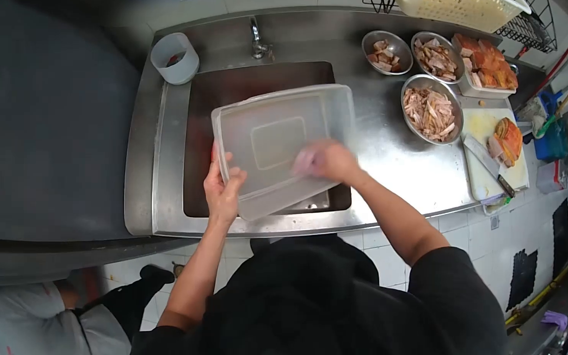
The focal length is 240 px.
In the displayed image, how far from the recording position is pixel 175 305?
36.9 centimetres

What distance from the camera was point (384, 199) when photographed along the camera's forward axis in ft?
1.530

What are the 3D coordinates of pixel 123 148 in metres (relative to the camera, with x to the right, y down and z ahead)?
(-0.450, -0.069, 0.547)

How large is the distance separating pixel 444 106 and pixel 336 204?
571 mm

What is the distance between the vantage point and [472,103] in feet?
2.303

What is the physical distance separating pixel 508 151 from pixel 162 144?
1280 millimetres

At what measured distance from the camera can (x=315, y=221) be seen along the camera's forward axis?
662 mm

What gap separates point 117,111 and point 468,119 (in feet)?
3.930

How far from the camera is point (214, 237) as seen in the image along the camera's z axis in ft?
1.426

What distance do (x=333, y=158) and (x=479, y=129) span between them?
2.165ft

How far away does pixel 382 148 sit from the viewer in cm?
69.5

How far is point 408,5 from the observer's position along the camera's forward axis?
0.247 metres

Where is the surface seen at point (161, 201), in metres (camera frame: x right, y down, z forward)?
(-0.392, 0.085, 0.684)

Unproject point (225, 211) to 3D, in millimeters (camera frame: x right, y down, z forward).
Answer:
(-107, 63, 425)

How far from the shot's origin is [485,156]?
63.2 cm

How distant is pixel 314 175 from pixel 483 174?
0.637 m

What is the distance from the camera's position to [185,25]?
2.093 feet
